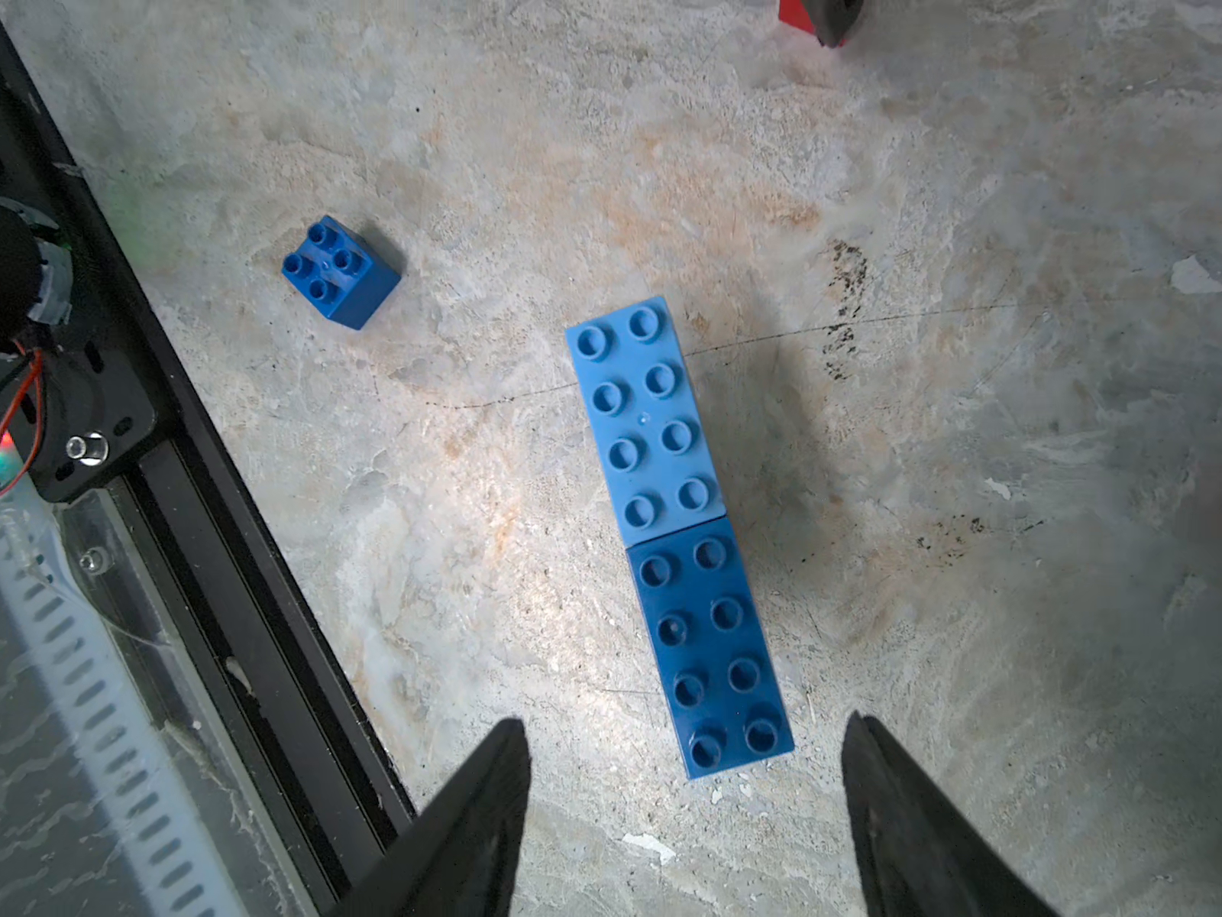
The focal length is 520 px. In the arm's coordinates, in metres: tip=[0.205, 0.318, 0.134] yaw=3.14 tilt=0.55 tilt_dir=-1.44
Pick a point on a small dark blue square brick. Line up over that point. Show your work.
Small dark blue square brick: pixel (341, 272)
Spot straight below the gripper: (687, 662)
Gap right in the picture ≈ -0.152 m
Gap up in the picture ≈ 0.132 m
Picture right, in the arm's axes = (cos(yaw), sin(yaw)) = (cos(3.14), sin(3.14)) = (-1.000, 0.002)
Picture up, in the arm's axes = (-sin(yaw), cos(yaw)) = (-0.002, -1.000)
Move = gap right × picture right + gap up × picture up = -0.152 × (-1.000, 0.002) + 0.132 × (-0.002, -1.000) = (0.152, -0.132) m
Goal = tip + move = (0.205, 0.318) + (0.152, -0.132) = (0.357, 0.186) m
Length of the move = √(0.152² + (-0.132)²) = 0.201 m
Lined up to begin with (within 0.02 m)? 0.201 ≥ 0.02, so no
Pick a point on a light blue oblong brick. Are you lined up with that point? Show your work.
Light blue oblong brick: pixel (648, 413)
Spot straight below the gripper: (687, 662)
Gap right in the picture ≈ -0.012 m
Gap up in the picture ≈ 0.066 m
Picture right, in the arm's axes = (cos(yaw), sin(yaw)) = (cos(3.14), sin(3.14)) = (-1.000, 0.002)
Picture up, in the arm's axes = (-sin(yaw), cos(yaw)) = (-0.002, -1.000)
Move = gap right × picture right + gap up × picture up = -0.012 × (-1.000, 0.002) + 0.066 × (-0.002, -1.000) = (0.012, -0.066) m
Goal = tip + move = (0.205, 0.318) + (0.012, -0.066) = (0.217, 0.252) m
Length of the move = √(0.012² + (-0.066)²) = 0.067 m
Lined up (within 0.02 m)? 0.067 ≥ 0.02, so no
